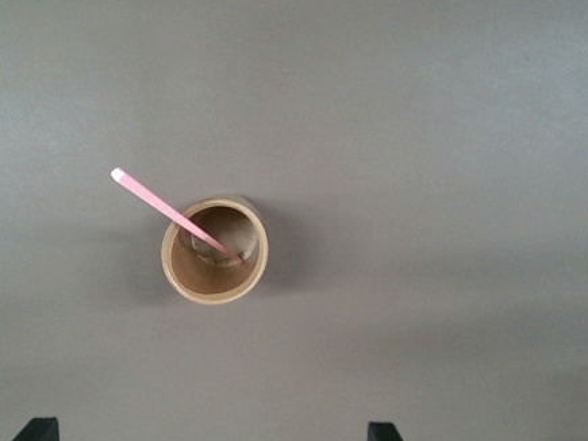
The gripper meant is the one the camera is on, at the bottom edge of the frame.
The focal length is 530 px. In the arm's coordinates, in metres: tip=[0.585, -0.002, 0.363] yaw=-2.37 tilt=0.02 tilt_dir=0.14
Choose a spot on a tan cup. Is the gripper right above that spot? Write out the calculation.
Tan cup: at (211, 279)
Spot straight below the gripper: (241, 287)
Offset right in the picture ≈ -0.029 m
Offset up in the picture ≈ -0.004 m
Picture right, in the arm's axes = (cos(yaw), sin(yaw)) = (cos(-2.37), sin(-2.37)) = (-0.717, -0.697)
Picture up, in the arm's axes = (-sin(yaw), cos(yaw)) = (0.697, -0.717)
Move = offset right × picture right + offset up × picture up = -0.029 × (-0.717, -0.697) + (-0.004) × (0.697, -0.717) = (0.018, 0.023) m
Target = tip + move = (0.585, -0.002) + (0.018, 0.023) = (0.603, 0.021) m
Distance to move = √(0.018² + 0.023²) = 0.029 m
Lined up (within 0.02 m)? 0.029 ≥ 0.02, so no
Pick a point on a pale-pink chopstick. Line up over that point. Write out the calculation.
Pale-pink chopstick: at (184, 219)
Spot straight below the gripper: (241, 287)
Offset right in the picture ≈ -0.042 m
Offset up in the picture ≈ 0.053 m
Picture right, in the arm's axes = (cos(yaw), sin(yaw)) = (cos(-2.37), sin(-2.37)) = (-0.717, -0.697)
Picture up, in the arm's axes = (-sin(yaw), cos(yaw)) = (0.697, -0.717)
Move = offset right × picture right + offset up × picture up = -0.042 × (-0.717, -0.697) + 0.053 × (0.697, -0.717) = (0.067, -0.009) m
Target = tip + move = (0.585, -0.002) + (0.067, -0.009) = (0.652, -0.011) m
Distance to move = √(0.067² + (-0.009)²) = 0.068 m
Lined up already (within 0.02 m)? 0.068 ≥ 0.02, so no
